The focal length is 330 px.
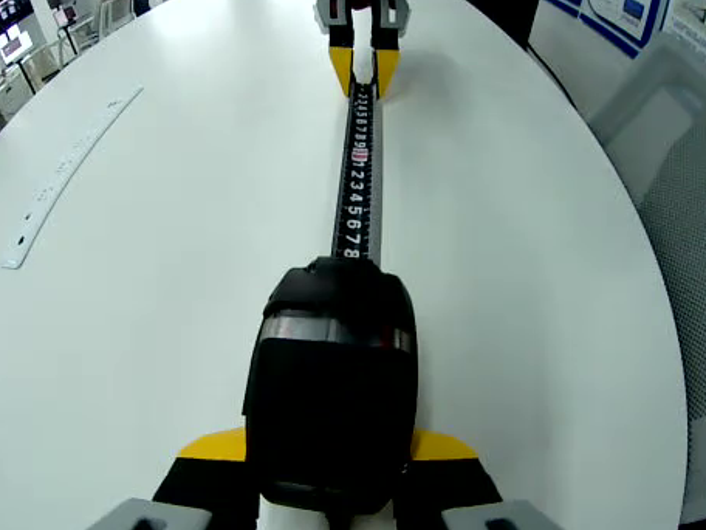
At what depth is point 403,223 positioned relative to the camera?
0.663 feet

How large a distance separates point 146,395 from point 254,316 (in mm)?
77

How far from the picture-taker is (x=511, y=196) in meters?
0.221

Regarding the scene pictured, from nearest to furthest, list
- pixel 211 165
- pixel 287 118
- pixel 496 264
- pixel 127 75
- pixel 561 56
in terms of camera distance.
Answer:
pixel 496 264
pixel 211 165
pixel 287 118
pixel 127 75
pixel 561 56

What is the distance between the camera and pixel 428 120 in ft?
0.884

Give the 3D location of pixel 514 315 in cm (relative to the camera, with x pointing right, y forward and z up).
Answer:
(9.4, 17.0, -2.8)

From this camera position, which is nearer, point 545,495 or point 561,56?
point 545,495

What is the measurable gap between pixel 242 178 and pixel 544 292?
222mm

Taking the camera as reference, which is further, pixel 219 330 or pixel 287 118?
pixel 287 118

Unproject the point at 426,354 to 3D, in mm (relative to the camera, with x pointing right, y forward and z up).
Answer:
(38, 158, -45)

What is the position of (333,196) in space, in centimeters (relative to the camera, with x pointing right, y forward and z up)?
(-1.3, 21.4, 4.6)

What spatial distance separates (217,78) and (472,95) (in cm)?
30.2

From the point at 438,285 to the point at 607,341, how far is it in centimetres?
12.6

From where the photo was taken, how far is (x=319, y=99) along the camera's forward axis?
0.286 meters

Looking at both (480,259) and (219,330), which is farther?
(480,259)

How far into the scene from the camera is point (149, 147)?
253 mm

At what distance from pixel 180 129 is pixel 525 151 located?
32.8cm

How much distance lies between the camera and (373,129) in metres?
0.247

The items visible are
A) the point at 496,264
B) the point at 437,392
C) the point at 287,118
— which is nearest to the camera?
the point at 437,392

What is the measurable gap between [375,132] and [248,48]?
30.3 cm

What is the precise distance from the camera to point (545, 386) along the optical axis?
0.481 ft

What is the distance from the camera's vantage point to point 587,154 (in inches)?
10.45

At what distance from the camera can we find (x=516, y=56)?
1.330 ft
